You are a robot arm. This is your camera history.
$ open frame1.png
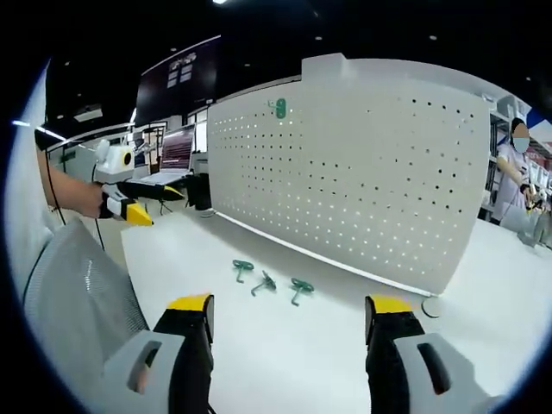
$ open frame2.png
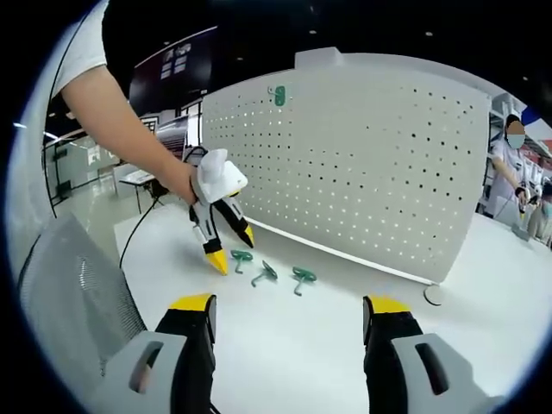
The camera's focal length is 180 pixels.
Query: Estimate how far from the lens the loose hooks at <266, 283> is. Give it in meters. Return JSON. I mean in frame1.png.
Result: {"result_m": 0.320}
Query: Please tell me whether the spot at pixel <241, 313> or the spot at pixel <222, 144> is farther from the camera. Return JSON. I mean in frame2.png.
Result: {"result": "spot at pixel <222, 144>"}
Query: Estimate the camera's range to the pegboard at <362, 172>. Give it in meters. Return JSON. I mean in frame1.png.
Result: {"result_m": 0.285}
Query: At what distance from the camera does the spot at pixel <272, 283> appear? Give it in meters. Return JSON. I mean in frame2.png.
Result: {"result_m": 0.292}
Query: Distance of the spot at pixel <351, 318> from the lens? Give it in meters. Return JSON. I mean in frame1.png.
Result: {"result_m": 0.239}
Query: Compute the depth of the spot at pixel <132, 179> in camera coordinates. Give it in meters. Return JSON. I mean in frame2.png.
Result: {"result_m": 0.590}
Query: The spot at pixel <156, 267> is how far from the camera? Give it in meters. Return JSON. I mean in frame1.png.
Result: {"result_m": 0.322}
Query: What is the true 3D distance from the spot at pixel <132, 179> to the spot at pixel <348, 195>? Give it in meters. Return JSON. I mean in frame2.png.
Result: {"result_m": 0.851}
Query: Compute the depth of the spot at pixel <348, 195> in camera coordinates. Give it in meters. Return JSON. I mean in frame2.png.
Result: {"result_m": 0.317}
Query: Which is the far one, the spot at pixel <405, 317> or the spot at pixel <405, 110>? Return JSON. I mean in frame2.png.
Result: {"result": "spot at pixel <405, 110>"}
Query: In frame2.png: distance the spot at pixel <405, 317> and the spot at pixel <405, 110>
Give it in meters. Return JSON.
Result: {"result_m": 0.284}
